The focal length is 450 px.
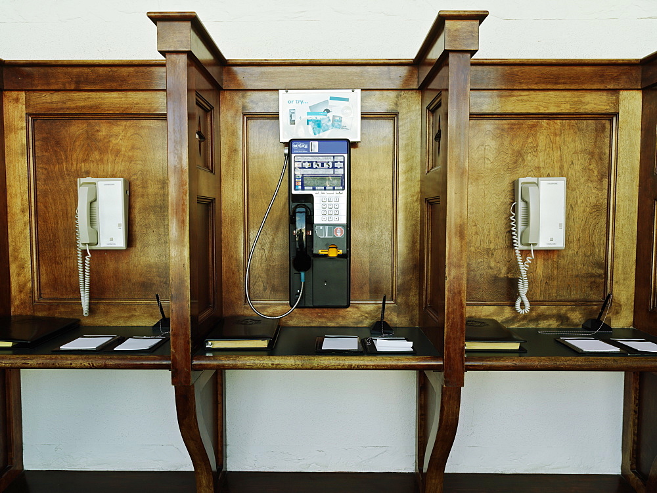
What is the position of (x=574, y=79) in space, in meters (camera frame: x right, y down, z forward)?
(1.08, -0.73, 1.96)

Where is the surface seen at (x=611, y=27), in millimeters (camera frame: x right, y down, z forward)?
(1298, -1004, 2055)

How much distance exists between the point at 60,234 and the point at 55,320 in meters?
0.39

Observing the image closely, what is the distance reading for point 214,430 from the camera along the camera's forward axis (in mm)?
2119

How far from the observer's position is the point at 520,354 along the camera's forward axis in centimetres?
165

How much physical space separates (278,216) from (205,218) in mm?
354

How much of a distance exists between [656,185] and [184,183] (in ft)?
6.27

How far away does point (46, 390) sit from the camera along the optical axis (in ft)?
7.30

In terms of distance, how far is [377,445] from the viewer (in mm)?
2213

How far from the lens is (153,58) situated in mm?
2088

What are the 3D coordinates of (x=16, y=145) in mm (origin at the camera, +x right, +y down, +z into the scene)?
(-1433, -465, 2059)

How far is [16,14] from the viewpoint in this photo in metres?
2.10

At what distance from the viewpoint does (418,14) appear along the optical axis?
81.7 inches

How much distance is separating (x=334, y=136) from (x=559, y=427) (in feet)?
5.85

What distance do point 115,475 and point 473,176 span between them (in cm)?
225

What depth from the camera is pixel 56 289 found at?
2104mm

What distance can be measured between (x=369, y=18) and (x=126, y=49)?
3.76 feet

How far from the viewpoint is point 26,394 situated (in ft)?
7.32
